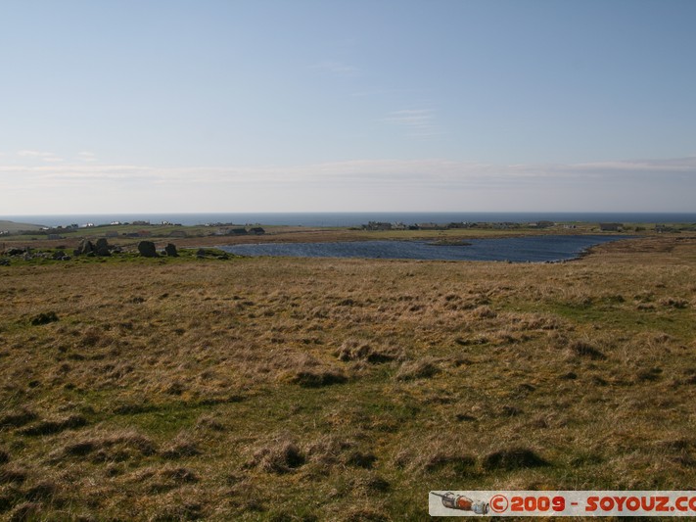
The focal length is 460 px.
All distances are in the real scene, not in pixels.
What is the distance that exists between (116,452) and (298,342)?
10.8m

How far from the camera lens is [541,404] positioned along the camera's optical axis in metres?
12.9

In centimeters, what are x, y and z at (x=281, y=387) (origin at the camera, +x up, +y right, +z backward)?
(-407, -215, -1479)

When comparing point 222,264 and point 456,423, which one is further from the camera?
point 222,264

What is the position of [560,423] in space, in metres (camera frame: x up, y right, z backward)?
(-4.00, 5.21, -11.47)

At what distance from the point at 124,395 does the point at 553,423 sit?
1222 centimetres

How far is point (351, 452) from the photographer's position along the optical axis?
9941 millimetres

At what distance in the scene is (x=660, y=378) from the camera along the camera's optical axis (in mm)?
14605

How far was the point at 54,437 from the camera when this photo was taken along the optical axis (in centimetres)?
1101

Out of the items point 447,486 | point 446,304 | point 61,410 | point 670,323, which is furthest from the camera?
point 446,304

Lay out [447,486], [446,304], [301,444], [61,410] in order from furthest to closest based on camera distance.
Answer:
[446,304]
[61,410]
[301,444]
[447,486]

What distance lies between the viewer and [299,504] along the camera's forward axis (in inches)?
320

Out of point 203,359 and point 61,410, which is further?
point 203,359

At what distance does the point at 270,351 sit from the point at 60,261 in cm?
4735

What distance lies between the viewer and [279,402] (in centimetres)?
1358

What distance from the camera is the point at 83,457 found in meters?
9.96

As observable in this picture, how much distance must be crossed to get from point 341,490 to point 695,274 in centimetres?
3435

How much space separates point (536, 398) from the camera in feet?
43.9

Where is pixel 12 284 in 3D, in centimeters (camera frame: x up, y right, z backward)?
(-195, -2759, -3720)

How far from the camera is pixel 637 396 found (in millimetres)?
13048

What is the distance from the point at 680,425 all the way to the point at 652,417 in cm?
62

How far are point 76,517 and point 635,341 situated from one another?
1887 cm
